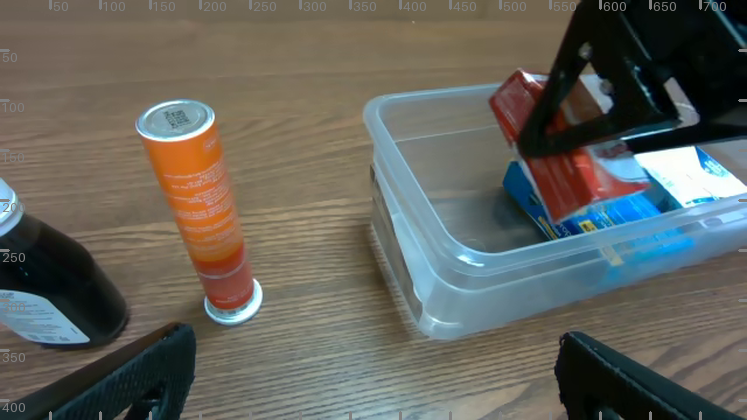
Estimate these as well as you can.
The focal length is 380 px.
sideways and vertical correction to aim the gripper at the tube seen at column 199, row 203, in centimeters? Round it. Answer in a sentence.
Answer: To line the gripper up with the tube seen at column 199, row 203, it should move 7 cm to the left and 1 cm up.
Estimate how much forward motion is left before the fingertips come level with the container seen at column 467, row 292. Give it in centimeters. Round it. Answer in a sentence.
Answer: The fingertips would come level with the container seen at column 467, row 292 after a forward move of 8 cm.
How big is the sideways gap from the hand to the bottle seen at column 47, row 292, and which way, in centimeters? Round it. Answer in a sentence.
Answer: Relative to the jaws, the side-to-side position of the bottle seen at column 47, row 292 is 15 cm to the left.
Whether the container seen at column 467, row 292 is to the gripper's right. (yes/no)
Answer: Yes
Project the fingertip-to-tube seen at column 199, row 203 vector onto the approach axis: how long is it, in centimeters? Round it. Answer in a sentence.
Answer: The approach-axis offset between the TCP and the tube seen at column 199, row 203 is 7 cm.
